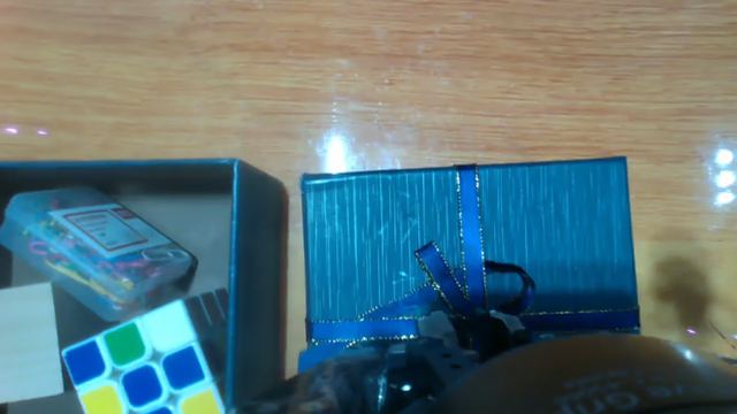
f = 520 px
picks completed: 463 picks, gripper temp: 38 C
(1) Would you say the point at (x=233, y=87) or the point seen at (x=468, y=248) is farther from the camera?
Solution: the point at (x=233, y=87)
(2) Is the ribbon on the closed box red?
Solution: No, the ribbon is blue with gold-coloured edging.
(3) Tell me the distance between the point seen at (x=468, y=248) and the point at (x=233, y=87).
Solution: 15.2 cm
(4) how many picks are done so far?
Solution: 463 picks have been completed.
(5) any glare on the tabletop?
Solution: Yes, there are bright light reflections on the shiny wood surface.
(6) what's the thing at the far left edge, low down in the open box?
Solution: a pale wooden block
